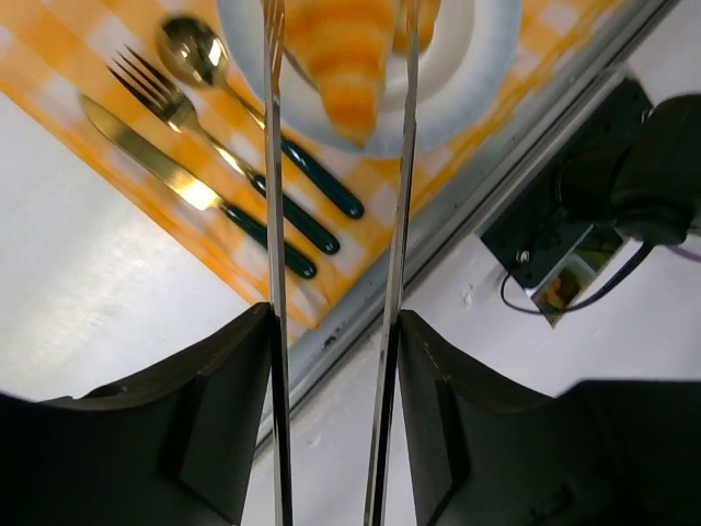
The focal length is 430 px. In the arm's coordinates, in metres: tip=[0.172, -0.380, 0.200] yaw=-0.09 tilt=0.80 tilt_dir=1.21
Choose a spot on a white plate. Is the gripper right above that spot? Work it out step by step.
White plate: at (461, 76)
Where the gripper would land: (279, 261)
Offset right in the image ≈ 0.126 m
Offset up in the image ≈ 0.133 m
Image right, in the arm's axes = (cos(yaw), sin(yaw)) = (cos(-0.09), sin(-0.09)) = (0.996, -0.090)
Image up, in the arm's axes = (-sin(yaw), cos(yaw)) = (0.090, 0.996)
Move = offset right · image right + offset up · image up = 0.126 · (0.996, -0.090) + 0.133 · (0.090, 0.996) = (0.137, 0.121) m
Goal = tip + move = (0.172, -0.380) + (0.137, 0.121) = (0.309, -0.259) m
Length of the move = √(0.137² + 0.121²) = 0.183 m
Lined up (within 0.02 m)? 0.183 ≥ 0.02, so no
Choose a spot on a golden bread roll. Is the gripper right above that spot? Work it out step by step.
Golden bread roll: at (336, 38)
Where the gripper would land: (279, 261)
Offset right in the image ≈ 0.026 m
Offset up in the image ≈ 0.132 m
Image right, in the arm's axes = (cos(yaw), sin(yaw)) = (cos(-0.09), sin(-0.09)) = (0.996, -0.090)
Image up, in the arm's axes = (-sin(yaw), cos(yaw)) = (0.090, 0.996)
Move = offset right · image right + offset up · image up = 0.026 · (0.996, -0.090) + 0.132 · (0.090, 0.996) = (0.038, 0.129) m
Goal = tip + move = (0.172, -0.380) + (0.038, 0.129) = (0.210, -0.251) m
Length of the move = √(0.038² + 0.129²) = 0.134 m
Lined up (within 0.02 m)? 0.134 ≥ 0.02, so no
